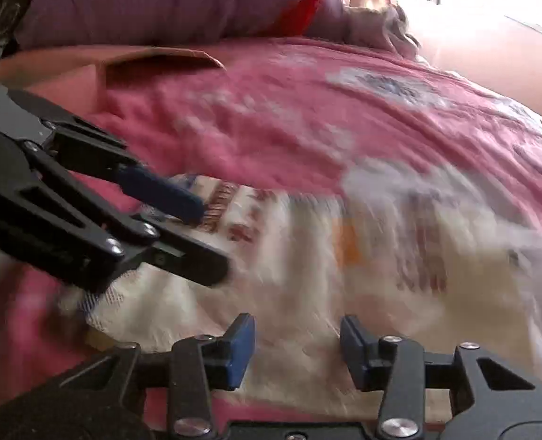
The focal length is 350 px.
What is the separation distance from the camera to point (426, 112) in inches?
18.10

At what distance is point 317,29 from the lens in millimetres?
887

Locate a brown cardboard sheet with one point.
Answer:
(115, 61)

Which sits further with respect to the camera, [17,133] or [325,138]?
[325,138]

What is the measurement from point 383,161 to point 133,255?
0.246 metres

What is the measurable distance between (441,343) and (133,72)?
1.627 feet

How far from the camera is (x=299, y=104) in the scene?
15.91 inches

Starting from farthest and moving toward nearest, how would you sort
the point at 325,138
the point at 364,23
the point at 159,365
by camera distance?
the point at 364,23 → the point at 325,138 → the point at 159,365

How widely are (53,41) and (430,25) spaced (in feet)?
10.295

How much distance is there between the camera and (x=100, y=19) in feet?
1.726

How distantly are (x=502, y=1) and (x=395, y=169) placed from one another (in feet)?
10.854

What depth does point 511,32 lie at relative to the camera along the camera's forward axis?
2.268m

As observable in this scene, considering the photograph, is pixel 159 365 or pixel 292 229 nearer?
pixel 159 365

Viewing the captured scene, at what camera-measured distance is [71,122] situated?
18.0 cm

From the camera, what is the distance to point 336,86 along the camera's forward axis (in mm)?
483

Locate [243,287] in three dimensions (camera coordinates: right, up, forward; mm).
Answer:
(-15, -35, 180)

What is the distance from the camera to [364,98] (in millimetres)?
459

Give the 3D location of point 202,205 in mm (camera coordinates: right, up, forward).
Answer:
(-40, 9, 204)
